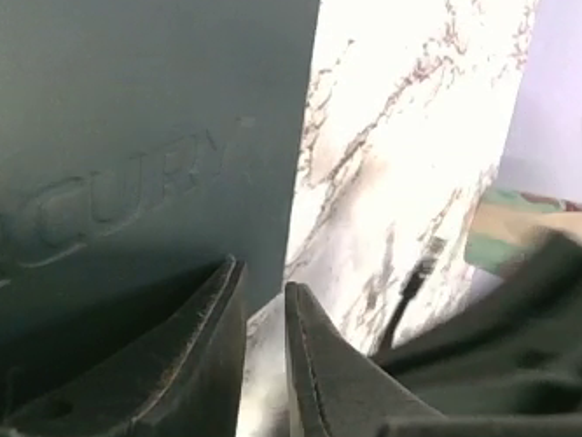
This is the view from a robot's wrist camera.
Report the depth value at pixel [429, 114]. Measure in inches. No need to be exact. Format: JSON

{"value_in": 14}

Report the depth value at pixel [451, 387]. Measure in inches. No need to be exact. Format: JSON

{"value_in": 8}

Report the depth value at pixel [247, 152]. Measure in inches. No need to be exact. Format: JSON

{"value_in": 6}

